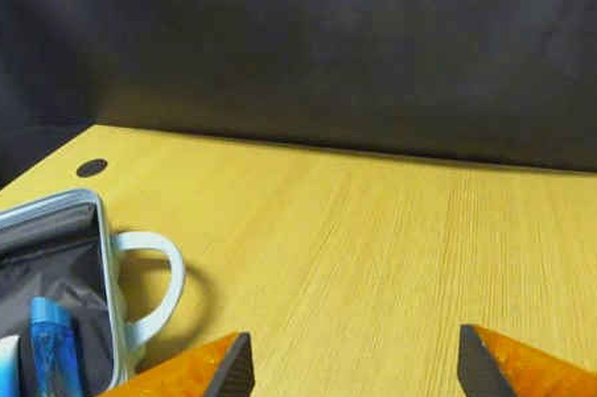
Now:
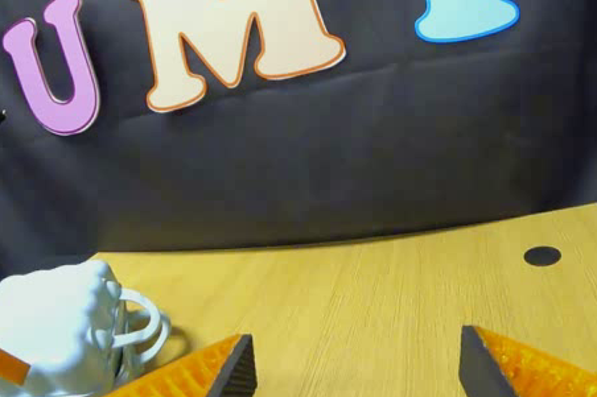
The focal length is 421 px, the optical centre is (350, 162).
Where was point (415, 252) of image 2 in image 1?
[546, 199]
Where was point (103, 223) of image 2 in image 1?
[110, 85]
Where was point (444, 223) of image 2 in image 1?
[577, 167]
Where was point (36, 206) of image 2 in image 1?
[25, 60]
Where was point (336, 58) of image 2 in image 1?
out of view
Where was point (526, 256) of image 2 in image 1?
out of view
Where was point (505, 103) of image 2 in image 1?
out of view
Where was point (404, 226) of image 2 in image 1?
[532, 160]
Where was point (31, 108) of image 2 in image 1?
out of view
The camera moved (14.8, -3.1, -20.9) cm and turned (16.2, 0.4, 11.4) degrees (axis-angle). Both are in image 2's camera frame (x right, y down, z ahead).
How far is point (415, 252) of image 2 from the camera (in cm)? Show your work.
In image 1: (546, 199)
Lens distortion: too large to triangulate
Estimated depth ≈ 65.5 cm
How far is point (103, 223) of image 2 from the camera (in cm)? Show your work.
In image 1: (110, 85)
Lens distortion: too large to triangulate
Estimated depth ≈ 79.9 cm
